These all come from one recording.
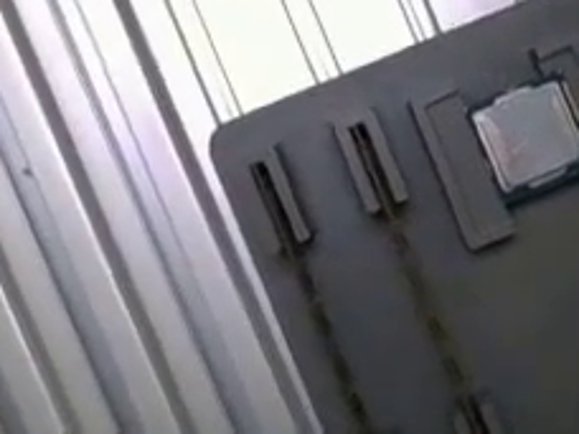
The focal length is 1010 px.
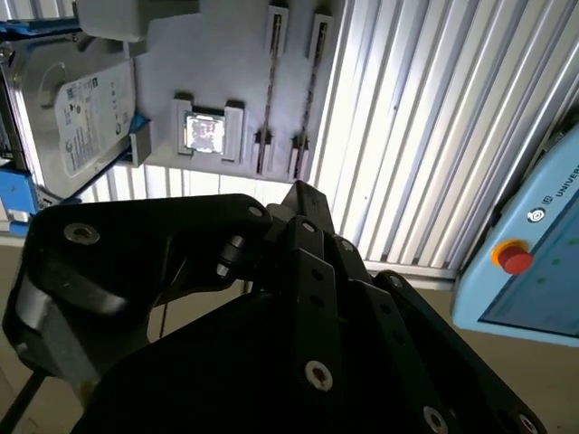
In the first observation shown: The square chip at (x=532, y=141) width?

About 0.033 meters.

